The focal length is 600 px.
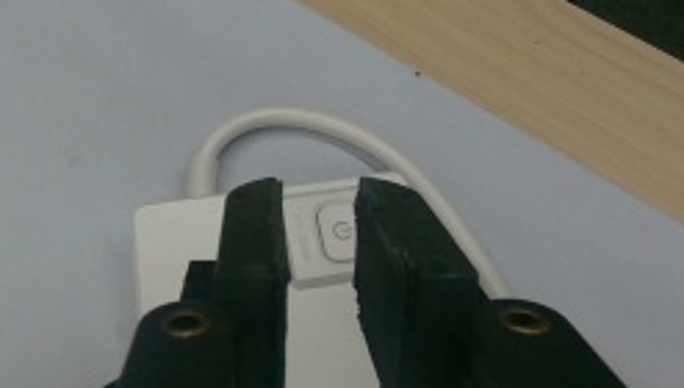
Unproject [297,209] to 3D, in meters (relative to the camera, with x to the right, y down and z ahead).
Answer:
(-0.014, 0.004, 0.178)

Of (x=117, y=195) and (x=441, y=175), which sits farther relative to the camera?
(x=441, y=175)

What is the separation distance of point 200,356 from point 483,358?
1.23 inches

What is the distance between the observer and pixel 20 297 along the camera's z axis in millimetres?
178

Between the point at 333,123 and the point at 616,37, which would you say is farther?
the point at 616,37

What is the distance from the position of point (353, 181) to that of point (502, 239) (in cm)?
6.1

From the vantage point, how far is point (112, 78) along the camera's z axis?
0.715 feet

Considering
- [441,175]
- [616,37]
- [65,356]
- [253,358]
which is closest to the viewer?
[253,358]

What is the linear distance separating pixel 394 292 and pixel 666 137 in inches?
9.14

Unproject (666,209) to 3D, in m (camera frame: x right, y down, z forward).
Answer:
(0.128, 0.006, 0.258)

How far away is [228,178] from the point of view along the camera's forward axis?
0.207 metres

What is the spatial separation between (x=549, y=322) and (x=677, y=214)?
0.695 ft

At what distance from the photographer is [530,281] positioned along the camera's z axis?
20.9 centimetres

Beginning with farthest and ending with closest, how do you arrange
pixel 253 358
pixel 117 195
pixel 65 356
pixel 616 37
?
1. pixel 616 37
2. pixel 117 195
3. pixel 65 356
4. pixel 253 358

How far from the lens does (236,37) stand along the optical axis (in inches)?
9.23

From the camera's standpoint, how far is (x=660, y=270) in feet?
0.716

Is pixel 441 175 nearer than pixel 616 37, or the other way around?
pixel 441 175

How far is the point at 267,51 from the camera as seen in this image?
0.768 ft

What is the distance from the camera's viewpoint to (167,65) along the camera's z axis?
0.735 feet

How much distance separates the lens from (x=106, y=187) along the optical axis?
0.652 feet

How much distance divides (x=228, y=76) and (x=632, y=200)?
153mm

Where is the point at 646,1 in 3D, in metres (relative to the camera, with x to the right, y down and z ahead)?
(0.571, -0.366, 1.219)

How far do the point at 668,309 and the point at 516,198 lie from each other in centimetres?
5.9
